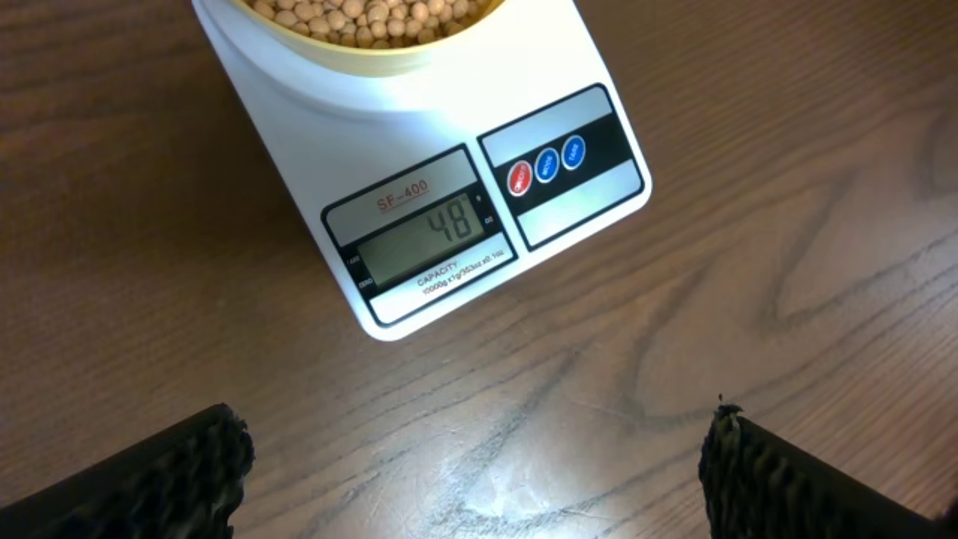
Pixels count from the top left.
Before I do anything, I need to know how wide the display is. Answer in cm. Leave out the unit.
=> 2.0
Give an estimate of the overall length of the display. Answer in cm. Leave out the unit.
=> 5.0
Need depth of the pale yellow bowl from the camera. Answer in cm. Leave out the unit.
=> 16.4
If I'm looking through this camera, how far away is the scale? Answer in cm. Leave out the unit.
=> 20.7
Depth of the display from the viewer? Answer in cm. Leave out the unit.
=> 20.4
